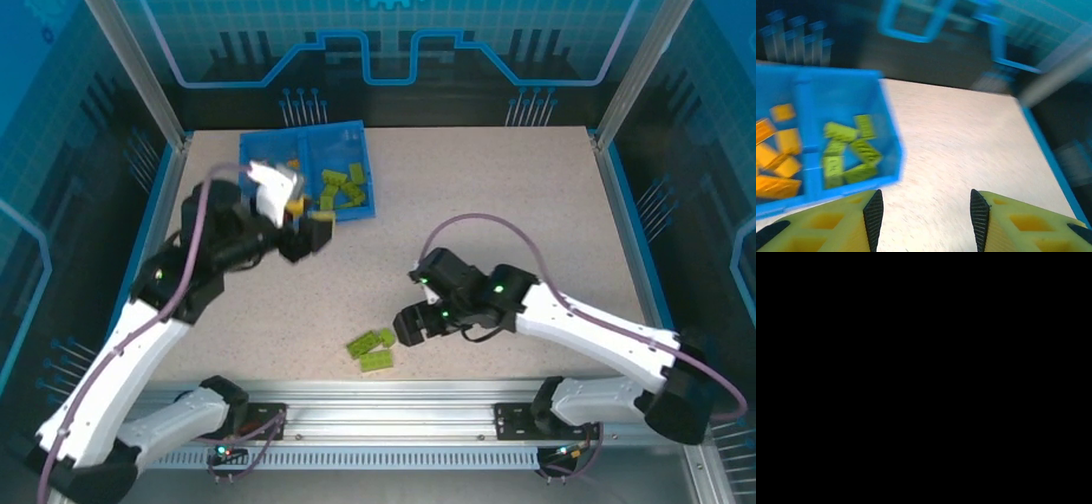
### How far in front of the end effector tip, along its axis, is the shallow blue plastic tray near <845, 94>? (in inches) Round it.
Approx. 15 inches.

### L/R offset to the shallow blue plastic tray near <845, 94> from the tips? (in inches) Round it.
Left 7 inches.

